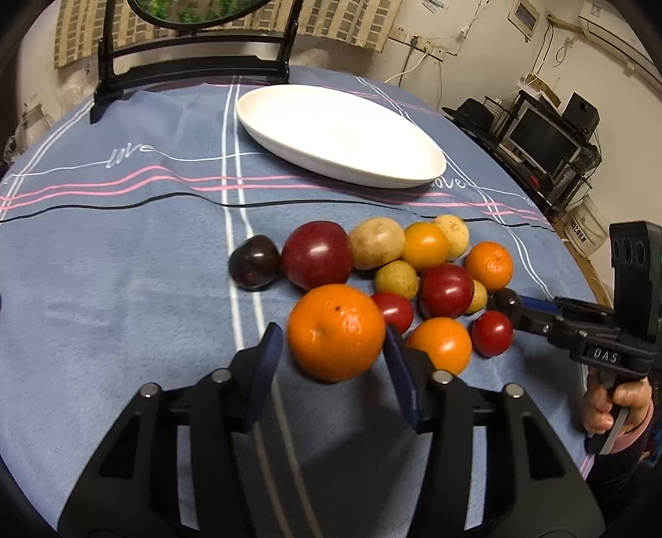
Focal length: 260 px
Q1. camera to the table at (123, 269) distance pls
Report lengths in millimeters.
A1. 120 mm.

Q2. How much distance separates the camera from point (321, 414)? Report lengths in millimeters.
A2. 107 mm.

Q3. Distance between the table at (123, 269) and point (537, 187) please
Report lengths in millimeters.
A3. 1207 mm.

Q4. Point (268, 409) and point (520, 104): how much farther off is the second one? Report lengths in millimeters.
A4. 887 mm.

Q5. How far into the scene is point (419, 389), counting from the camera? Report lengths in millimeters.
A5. 72 mm.

